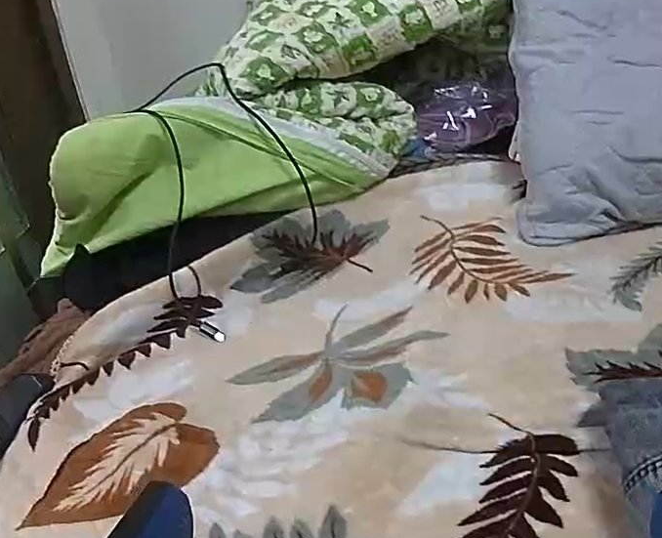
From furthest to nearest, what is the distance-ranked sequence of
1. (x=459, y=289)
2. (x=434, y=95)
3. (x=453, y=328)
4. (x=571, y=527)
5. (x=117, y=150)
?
1. (x=434, y=95)
2. (x=117, y=150)
3. (x=459, y=289)
4. (x=453, y=328)
5. (x=571, y=527)

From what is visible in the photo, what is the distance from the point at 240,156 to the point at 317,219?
11.3 cm

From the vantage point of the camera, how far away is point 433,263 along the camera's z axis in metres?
0.570

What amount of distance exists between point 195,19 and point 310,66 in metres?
0.542

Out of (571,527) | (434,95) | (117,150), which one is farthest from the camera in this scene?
(434,95)

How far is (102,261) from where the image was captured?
24.62 inches

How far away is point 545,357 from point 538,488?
0.423 feet

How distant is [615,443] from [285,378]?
26.3cm

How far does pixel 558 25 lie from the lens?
2.017 feet

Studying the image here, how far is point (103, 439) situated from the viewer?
0.437m

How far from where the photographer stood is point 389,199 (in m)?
0.685

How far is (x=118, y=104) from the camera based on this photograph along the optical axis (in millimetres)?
1199

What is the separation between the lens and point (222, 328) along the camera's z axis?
0.558m

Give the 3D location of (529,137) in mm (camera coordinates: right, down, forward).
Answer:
(207, -143, 602)

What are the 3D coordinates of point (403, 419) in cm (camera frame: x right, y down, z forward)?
(4.8, 10.1, 39.1)

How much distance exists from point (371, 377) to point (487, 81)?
508mm

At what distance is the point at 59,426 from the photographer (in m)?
0.458

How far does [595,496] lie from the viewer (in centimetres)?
31.1

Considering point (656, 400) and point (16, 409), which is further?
point (16, 409)

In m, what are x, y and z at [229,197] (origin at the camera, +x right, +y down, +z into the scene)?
(-0.106, -0.075, 0.618)

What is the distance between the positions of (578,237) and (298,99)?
1.145 feet

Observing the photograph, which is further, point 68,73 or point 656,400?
point 68,73

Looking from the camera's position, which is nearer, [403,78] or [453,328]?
[453,328]
